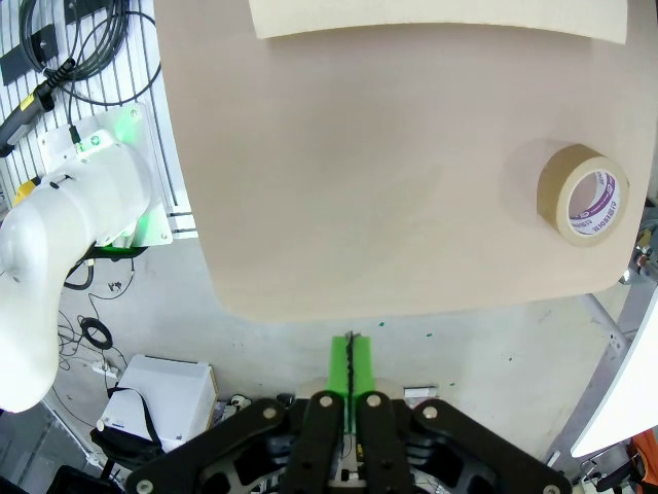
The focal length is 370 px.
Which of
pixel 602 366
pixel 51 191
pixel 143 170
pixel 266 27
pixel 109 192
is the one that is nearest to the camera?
pixel 266 27

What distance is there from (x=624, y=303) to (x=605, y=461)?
2.120 meters

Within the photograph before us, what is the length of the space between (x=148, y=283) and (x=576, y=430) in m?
3.052

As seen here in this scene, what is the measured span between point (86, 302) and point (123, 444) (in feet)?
2.564

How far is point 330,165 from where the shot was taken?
37.5cm

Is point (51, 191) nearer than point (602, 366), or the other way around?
point (51, 191)

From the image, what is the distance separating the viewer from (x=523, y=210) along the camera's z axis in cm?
39.0

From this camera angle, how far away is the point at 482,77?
1.052 ft

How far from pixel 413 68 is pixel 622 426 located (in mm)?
1002

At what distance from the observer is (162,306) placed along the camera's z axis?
1634 millimetres

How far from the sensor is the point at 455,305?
0.458 m

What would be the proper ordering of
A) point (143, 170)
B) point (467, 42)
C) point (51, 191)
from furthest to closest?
point (143, 170) → point (51, 191) → point (467, 42)

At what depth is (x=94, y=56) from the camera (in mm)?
424

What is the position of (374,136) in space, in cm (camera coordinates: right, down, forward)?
(4.6, -12.2, 35.8)

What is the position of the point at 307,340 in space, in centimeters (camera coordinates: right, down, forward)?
(-10.0, 38.9, 168.6)

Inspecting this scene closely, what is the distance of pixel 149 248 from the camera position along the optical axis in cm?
149.1

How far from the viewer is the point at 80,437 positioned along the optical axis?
241.3 centimetres

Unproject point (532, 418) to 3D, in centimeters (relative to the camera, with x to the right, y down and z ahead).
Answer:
(134.4, 107.1, 201.3)

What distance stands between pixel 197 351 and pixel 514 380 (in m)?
1.731

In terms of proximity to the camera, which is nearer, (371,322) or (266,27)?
(266,27)

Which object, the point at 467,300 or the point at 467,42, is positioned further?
the point at 467,300

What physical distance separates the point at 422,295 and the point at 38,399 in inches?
19.00

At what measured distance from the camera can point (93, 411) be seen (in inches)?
84.55
